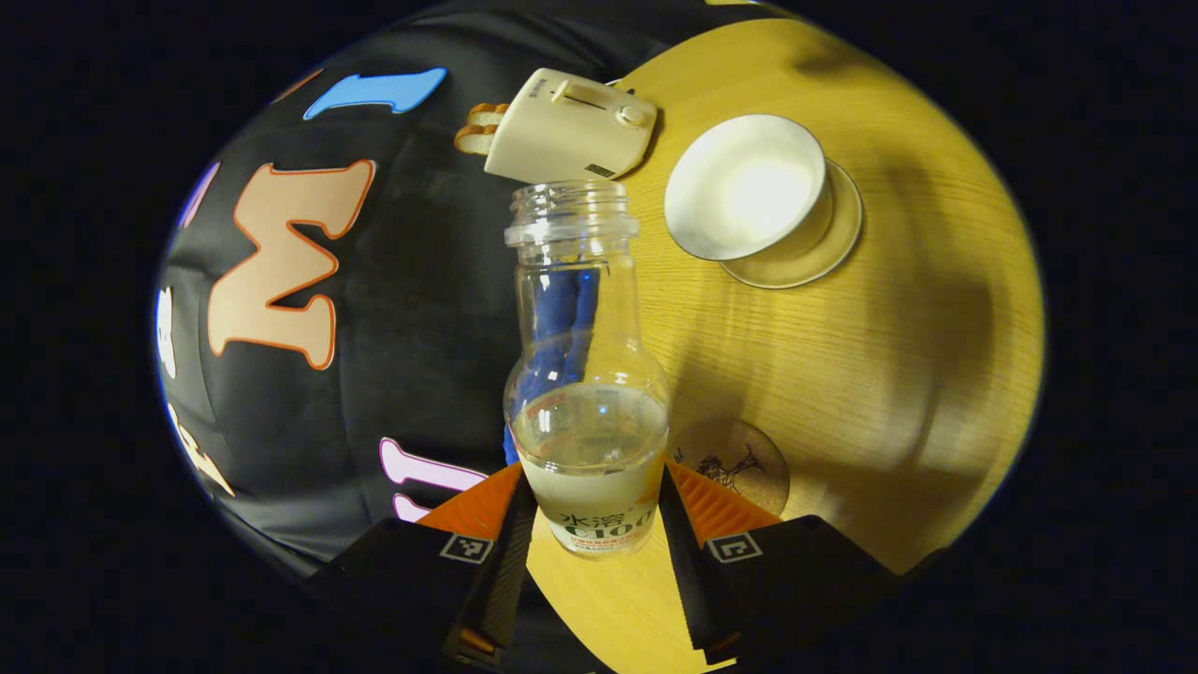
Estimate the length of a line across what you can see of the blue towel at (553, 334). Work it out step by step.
Real size ≈ 1.7 cm
Edge pixels: (534, 331), (590, 340)
Size in pixels = sqrt((590 - 534)^2 + (340 - 331)^2) = 57 px
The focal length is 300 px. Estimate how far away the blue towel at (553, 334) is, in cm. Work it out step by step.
Distance = focal length * real size / size in pixels = 300 * 1.7 / 57 = 8.9 cm
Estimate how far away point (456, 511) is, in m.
0.086
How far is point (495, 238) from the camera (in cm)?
43.6
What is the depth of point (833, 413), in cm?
10.2
